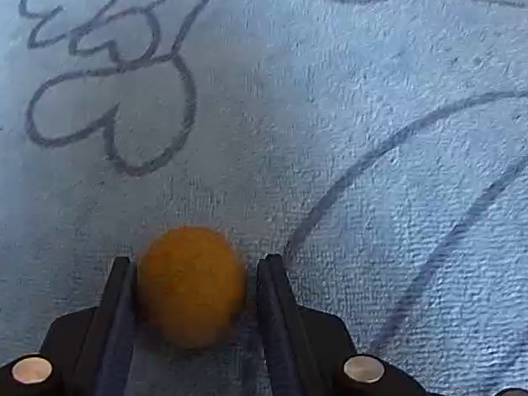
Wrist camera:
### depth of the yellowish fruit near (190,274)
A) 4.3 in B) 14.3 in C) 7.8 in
A

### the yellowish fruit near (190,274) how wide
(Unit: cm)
2.6 cm.

